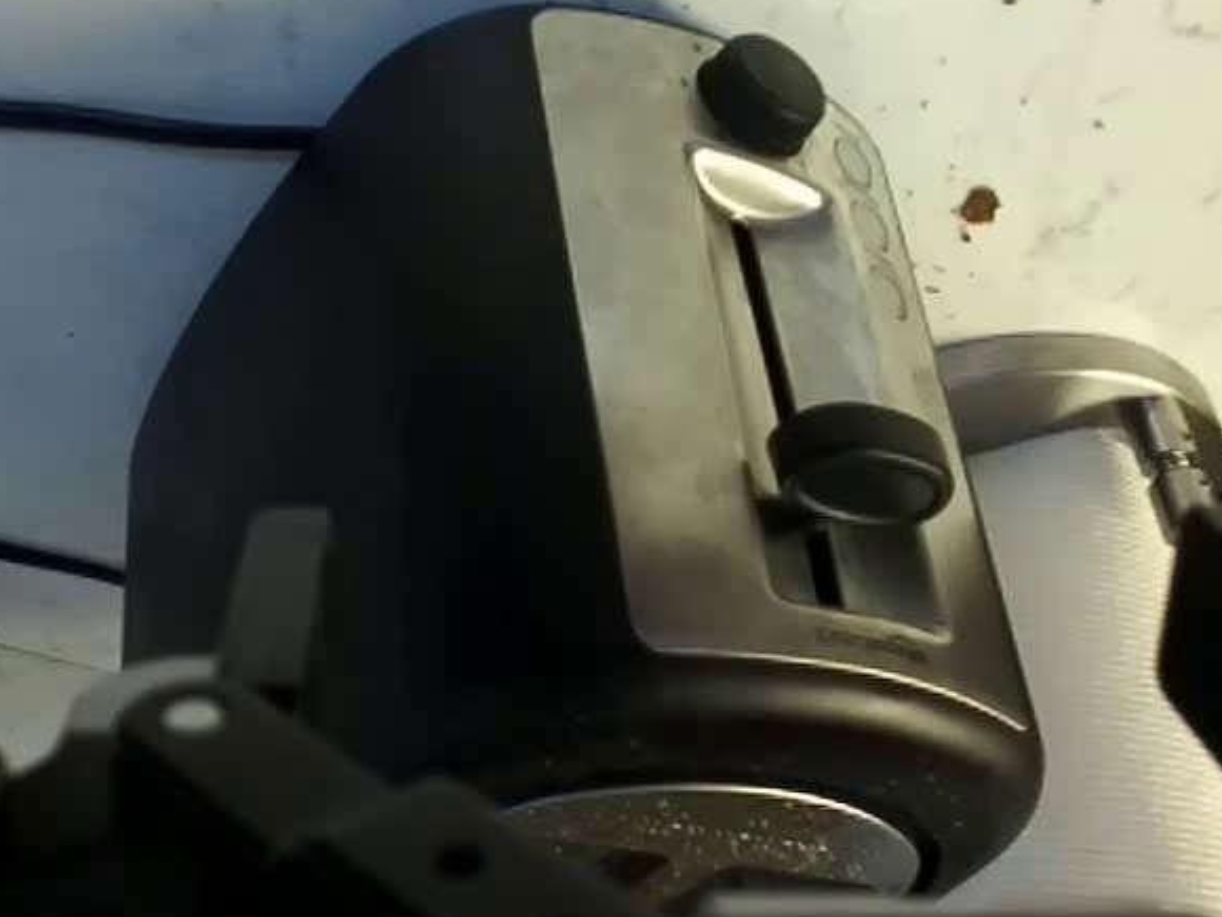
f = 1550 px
Q1. How wide do my fingers need to spread to hold the round knob near (759, 95) in m? Leave out the unit.
A1. 0.027

Q2. What's the depth to the round knob near (759, 95) in m? Leave out the unit.
A2. 0.334

